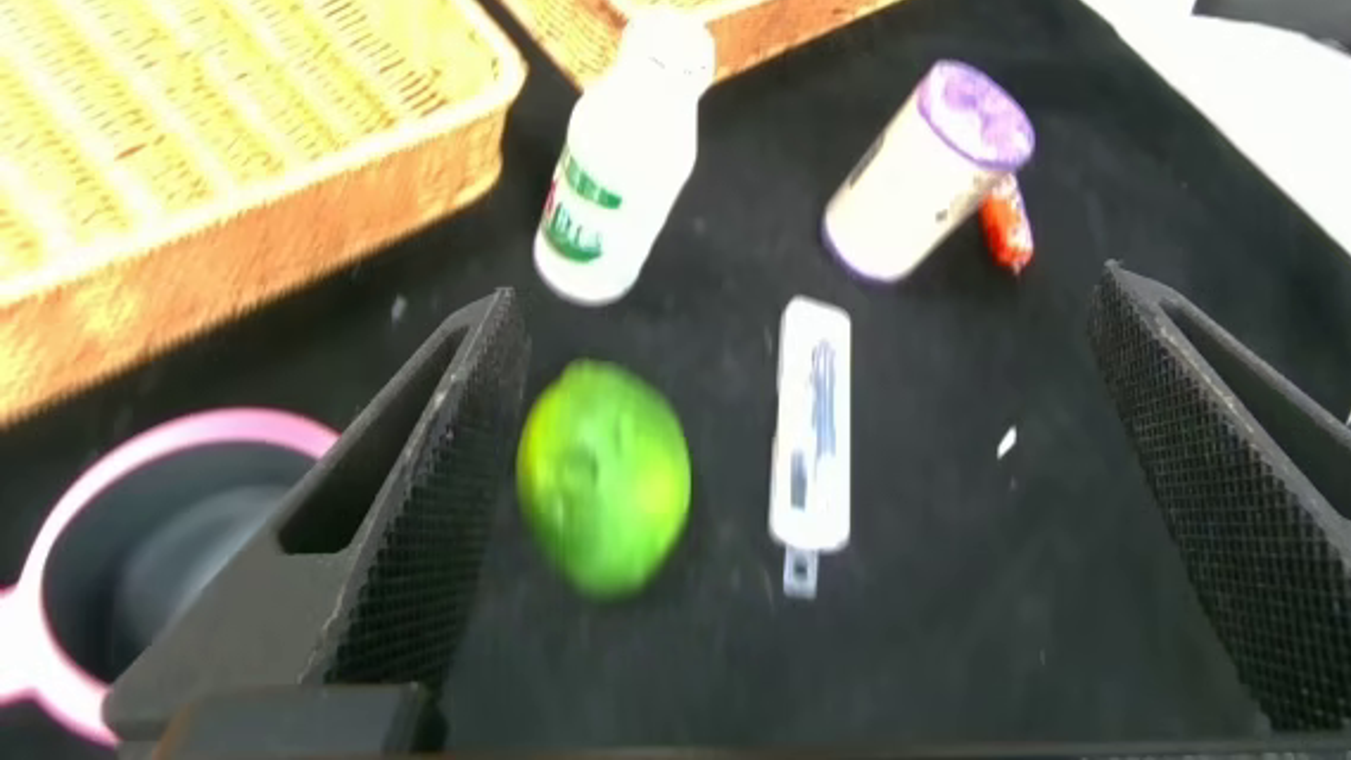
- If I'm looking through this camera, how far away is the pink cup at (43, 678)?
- Roughly 19.0 cm from the viewpoint.
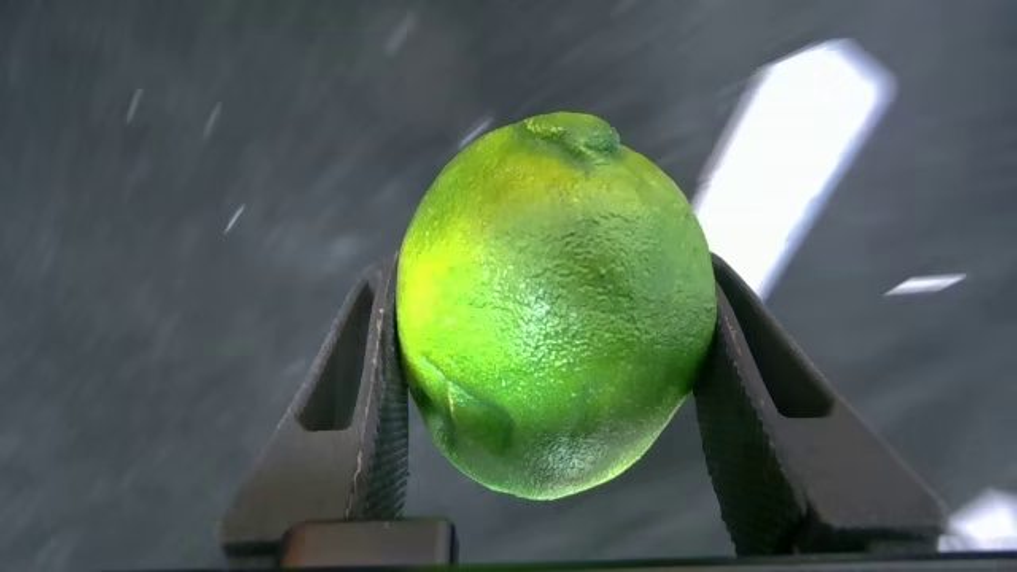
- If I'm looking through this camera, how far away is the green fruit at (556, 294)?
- Roughly 7.2 cm from the viewpoint.
